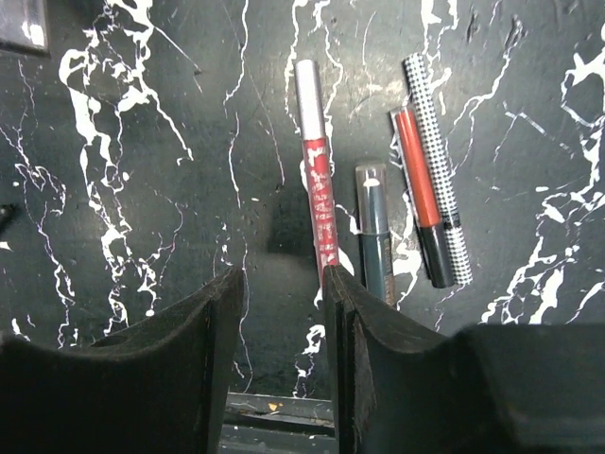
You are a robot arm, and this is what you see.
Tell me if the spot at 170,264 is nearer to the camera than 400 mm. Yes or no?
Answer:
yes
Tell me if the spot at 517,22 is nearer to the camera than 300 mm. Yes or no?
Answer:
yes
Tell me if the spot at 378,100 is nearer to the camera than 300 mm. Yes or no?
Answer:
yes
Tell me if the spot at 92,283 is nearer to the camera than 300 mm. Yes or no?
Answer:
yes
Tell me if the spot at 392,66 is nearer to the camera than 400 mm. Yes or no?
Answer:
yes
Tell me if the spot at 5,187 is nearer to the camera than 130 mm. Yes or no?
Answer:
no
